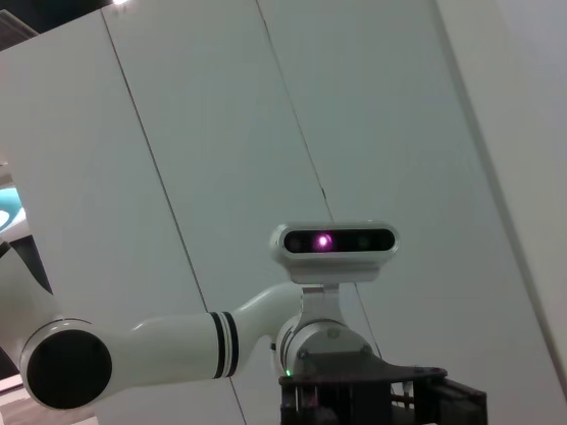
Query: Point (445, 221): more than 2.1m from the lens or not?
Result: No
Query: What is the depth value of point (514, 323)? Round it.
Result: About 1.07m
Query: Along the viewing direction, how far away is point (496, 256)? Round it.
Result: About 1.08m
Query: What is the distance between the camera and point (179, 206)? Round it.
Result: About 1.18m
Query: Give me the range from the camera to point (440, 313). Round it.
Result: About 1.09m
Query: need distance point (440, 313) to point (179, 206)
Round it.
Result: About 0.52m
